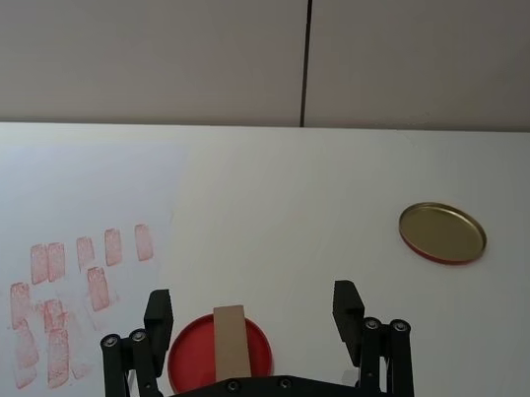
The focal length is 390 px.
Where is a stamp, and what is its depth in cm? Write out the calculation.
Pixel: (229, 340)
Endpoints: (215, 344), (247, 342)
Size in pixels = √((247 − 215)² + (344 − 342)²) = 32 px
Real size ≈ 1.8 cm
Distance = focal length × real size / size in pixels = 390 × 1.8 / 32 = 21.9 cm
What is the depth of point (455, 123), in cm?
44.1
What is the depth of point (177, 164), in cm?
40.6
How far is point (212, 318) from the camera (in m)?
0.264
